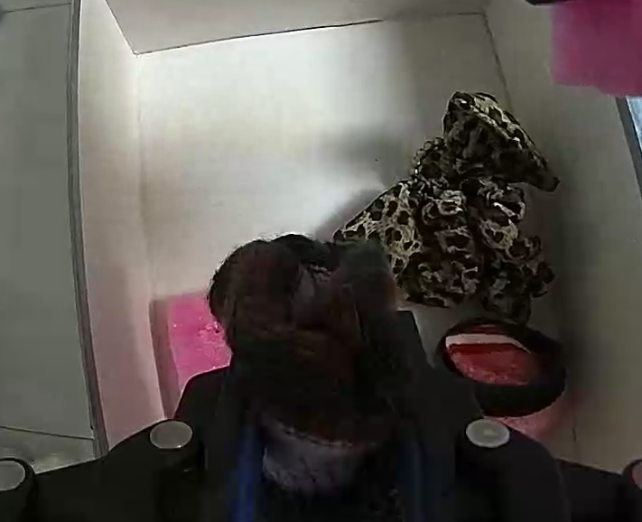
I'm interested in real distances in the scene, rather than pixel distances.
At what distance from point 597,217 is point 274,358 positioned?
6.95 inches

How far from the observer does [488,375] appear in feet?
0.75

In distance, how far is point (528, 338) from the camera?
23.9 cm

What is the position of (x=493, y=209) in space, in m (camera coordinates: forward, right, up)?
(0.235, 0.076, 0.022)

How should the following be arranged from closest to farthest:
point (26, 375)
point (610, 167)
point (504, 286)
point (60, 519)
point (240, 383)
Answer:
1. point (60, 519)
2. point (240, 383)
3. point (610, 167)
4. point (504, 286)
5. point (26, 375)

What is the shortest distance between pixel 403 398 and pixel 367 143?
0.20m

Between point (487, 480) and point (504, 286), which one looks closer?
point (487, 480)

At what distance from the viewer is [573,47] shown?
8.4cm

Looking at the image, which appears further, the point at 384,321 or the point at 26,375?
the point at 26,375

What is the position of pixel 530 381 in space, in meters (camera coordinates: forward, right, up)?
(0.226, 0.090, -0.054)

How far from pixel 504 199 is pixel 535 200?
0.143 ft

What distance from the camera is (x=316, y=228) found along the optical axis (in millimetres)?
268

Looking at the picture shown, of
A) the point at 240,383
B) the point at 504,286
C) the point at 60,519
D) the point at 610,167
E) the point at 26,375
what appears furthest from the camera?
the point at 26,375

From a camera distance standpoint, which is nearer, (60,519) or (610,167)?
(60,519)

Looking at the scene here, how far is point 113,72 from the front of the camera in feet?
0.75

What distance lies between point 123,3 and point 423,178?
6.37 inches

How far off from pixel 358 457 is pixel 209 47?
24.3 centimetres

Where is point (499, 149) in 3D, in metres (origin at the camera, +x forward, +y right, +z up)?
(0.222, 0.076, 0.046)

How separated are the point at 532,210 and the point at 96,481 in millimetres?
246

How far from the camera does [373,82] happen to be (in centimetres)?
27.7

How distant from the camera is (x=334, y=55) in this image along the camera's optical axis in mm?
277

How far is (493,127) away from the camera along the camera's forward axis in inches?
8.51

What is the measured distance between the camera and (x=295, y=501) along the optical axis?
10.3cm
